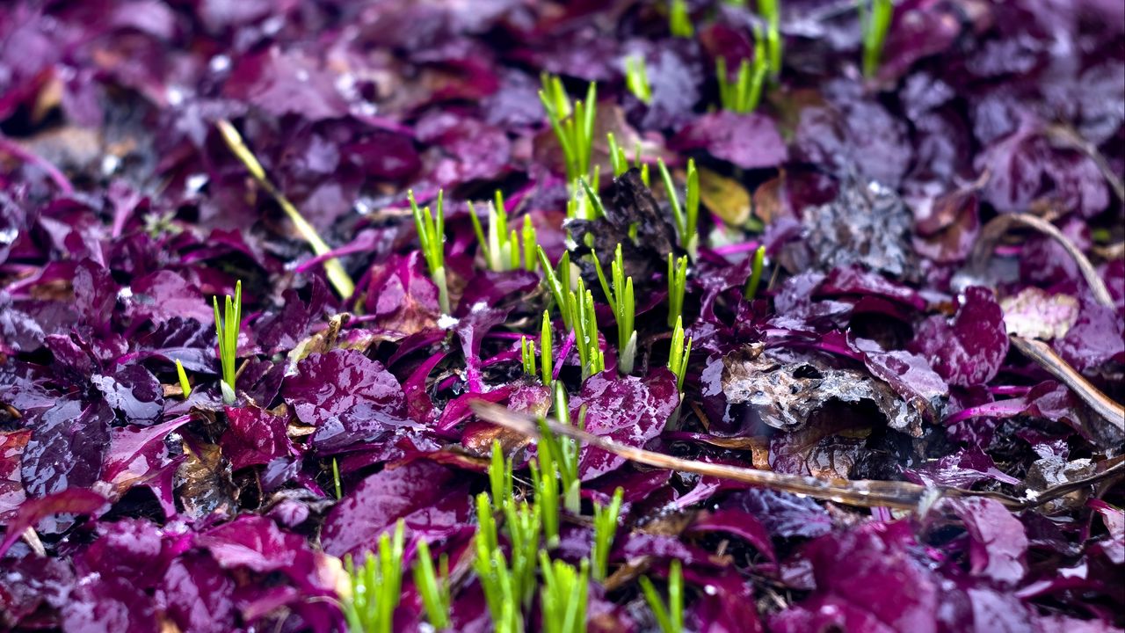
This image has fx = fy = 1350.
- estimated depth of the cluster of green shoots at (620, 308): 452mm
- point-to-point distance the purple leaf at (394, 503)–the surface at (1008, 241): 291mm
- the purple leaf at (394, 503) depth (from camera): 427mm
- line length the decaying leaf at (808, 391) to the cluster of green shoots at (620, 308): 70mm
